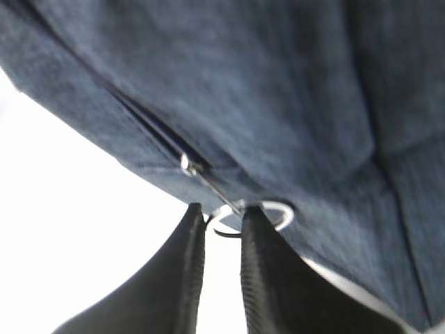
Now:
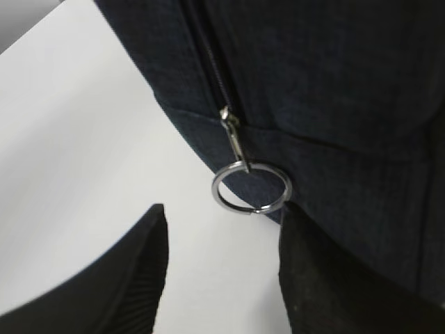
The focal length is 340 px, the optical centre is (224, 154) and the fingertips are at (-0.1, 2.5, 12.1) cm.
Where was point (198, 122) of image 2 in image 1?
[165, 175]
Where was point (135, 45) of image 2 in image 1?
[79, 124]
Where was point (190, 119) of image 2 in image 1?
[157, 174]
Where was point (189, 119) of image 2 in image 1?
[156, 174]
